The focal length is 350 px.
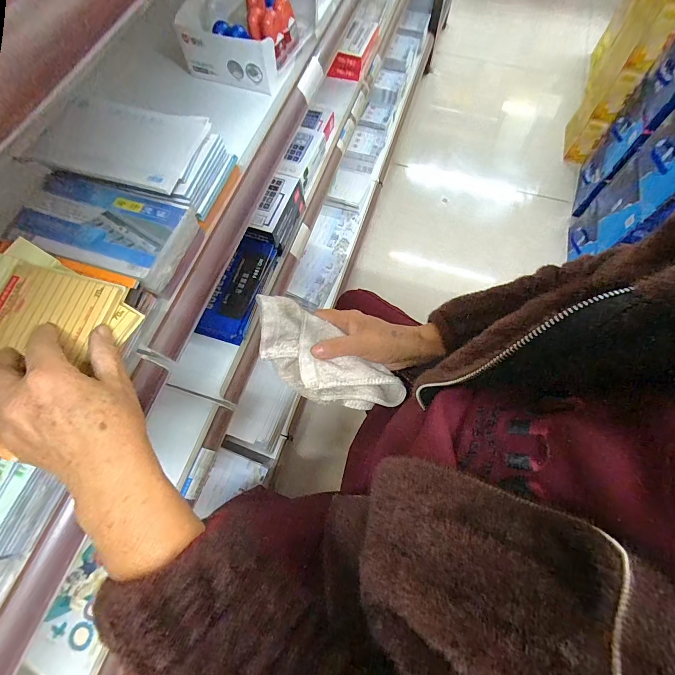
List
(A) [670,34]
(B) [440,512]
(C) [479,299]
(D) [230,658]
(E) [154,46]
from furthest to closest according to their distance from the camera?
(A) [670,34]
(E) [154,46]
(C) [479,299]
(D) [230,658]
(B) [440,512]

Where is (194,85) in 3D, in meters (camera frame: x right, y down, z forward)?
(-0.229, -0.407, 0.563)

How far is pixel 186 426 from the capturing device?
0.596 metres

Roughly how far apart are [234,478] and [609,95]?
5.833ft

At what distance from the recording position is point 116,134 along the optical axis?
395 mm

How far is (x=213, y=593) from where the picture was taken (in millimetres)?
214

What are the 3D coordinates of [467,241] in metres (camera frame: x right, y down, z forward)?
(0.561, -0.415, 1.490)

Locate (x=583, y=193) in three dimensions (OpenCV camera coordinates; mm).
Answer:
(954, -558, 1337)

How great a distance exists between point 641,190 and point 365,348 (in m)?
1.089

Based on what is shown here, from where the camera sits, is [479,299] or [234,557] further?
[479,299]

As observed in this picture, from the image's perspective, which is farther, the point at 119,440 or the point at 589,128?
the point at 589,128

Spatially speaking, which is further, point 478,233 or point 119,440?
point 478,233

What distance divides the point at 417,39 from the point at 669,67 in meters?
0.855

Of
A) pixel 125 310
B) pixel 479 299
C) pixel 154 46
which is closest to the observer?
pixel 125 310

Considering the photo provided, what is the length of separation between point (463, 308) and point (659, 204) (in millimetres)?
878

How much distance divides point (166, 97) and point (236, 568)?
2.320 feet

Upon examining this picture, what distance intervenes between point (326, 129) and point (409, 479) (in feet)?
2.807

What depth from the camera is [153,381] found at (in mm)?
371

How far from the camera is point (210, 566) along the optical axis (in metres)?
0.221

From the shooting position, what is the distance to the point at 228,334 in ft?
2.049

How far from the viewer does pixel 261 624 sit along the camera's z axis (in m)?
0.225

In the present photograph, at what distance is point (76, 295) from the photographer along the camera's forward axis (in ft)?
1.009

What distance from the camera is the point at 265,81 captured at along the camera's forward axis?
1.688ft
